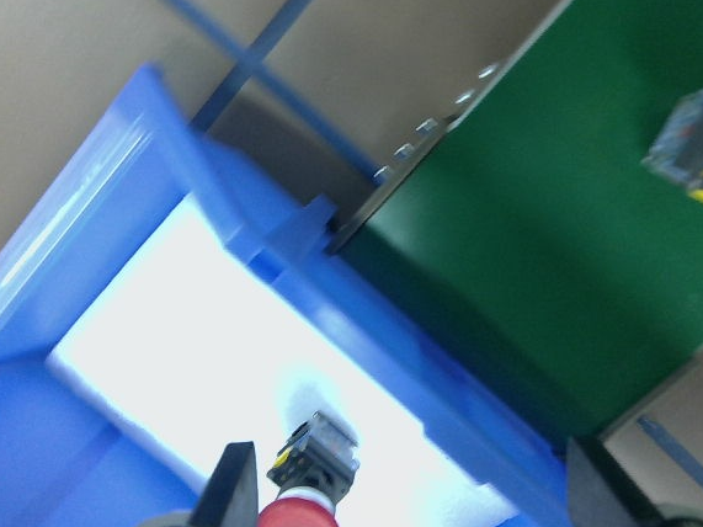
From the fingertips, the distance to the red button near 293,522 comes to 11.6 cm.
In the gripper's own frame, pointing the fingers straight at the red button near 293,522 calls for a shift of 4.4 cm left and 7.0 cm down.
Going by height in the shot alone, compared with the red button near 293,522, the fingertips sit higher.
